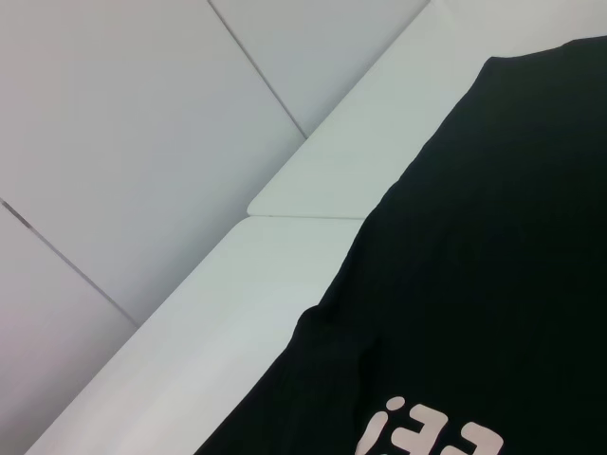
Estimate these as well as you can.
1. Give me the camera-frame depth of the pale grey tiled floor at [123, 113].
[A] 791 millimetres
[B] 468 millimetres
[A]
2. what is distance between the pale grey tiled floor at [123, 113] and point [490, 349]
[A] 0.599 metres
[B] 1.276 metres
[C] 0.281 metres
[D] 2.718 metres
[A]
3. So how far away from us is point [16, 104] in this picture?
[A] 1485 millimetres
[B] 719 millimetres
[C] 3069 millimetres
[B]
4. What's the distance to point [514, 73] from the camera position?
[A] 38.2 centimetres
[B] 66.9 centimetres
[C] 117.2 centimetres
[B]
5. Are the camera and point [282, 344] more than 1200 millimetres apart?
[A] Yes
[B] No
[B]
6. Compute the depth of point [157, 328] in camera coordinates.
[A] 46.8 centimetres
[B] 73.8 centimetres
[B]
